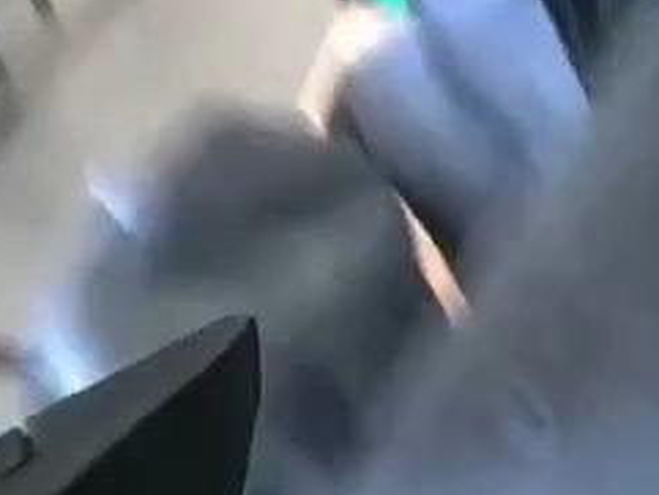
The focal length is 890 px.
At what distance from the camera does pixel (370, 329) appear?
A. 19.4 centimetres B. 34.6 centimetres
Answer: A
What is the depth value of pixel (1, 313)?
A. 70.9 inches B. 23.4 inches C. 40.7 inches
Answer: A
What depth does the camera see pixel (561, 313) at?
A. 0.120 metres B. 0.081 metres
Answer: A
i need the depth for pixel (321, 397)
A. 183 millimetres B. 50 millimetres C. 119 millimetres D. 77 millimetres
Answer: A
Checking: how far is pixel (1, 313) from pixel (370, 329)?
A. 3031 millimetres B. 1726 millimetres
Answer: B
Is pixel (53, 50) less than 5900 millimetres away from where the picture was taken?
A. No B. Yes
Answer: B
